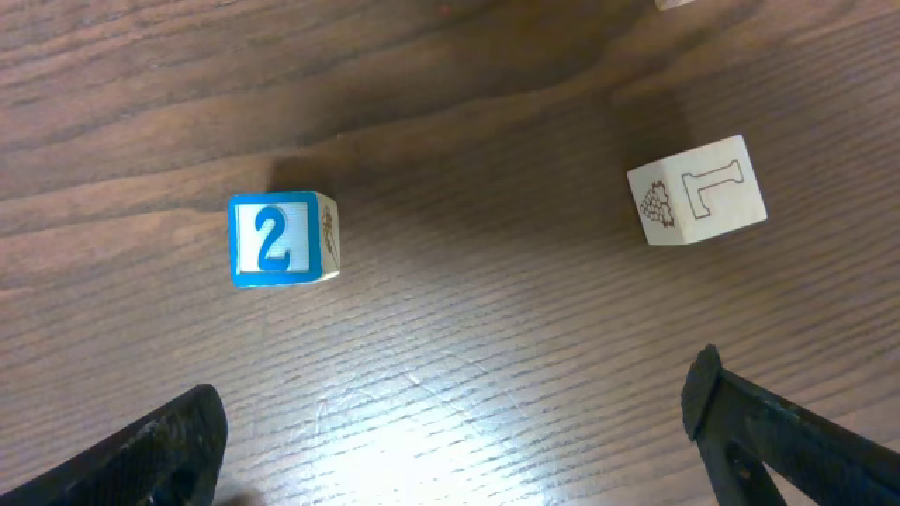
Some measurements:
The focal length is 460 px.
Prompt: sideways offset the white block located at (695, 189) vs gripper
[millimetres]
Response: 84 millimetres right

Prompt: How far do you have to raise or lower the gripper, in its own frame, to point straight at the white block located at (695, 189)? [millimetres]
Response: 27 millimetres up

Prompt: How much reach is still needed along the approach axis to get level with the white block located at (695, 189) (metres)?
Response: 0.077 metres

